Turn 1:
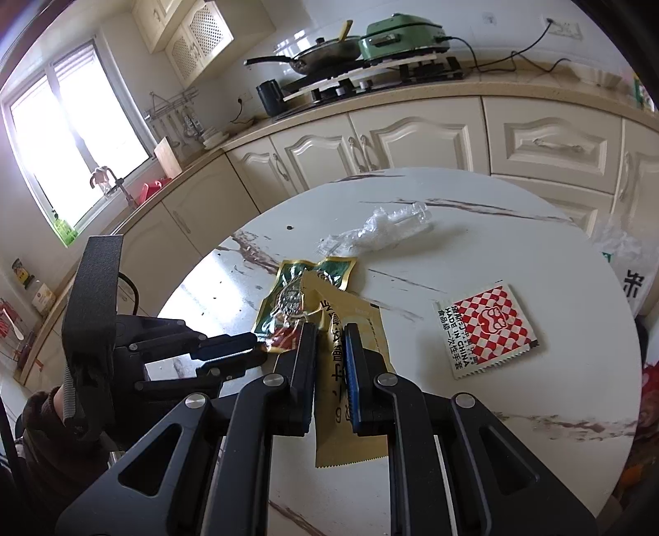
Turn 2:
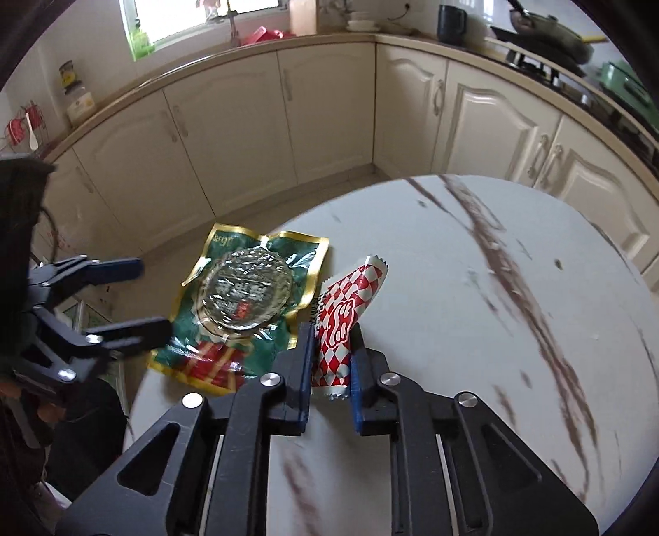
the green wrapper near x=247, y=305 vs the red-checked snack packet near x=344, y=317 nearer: red-checked snack packet
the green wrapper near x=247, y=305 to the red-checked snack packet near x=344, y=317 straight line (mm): 61
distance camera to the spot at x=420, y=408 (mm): 61
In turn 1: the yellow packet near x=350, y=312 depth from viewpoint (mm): 130
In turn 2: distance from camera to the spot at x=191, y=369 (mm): 112
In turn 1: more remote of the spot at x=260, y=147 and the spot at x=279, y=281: spot at x=260, y=147
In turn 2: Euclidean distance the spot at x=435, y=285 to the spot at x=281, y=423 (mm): 116
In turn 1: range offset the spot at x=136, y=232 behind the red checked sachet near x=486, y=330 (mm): 754
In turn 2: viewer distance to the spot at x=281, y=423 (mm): 62
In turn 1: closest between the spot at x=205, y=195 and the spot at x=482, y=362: spot at x=482, y=362
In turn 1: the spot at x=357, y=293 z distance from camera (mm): 221
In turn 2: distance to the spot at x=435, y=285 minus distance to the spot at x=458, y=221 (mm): -29
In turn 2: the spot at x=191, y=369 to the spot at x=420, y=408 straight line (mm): 111
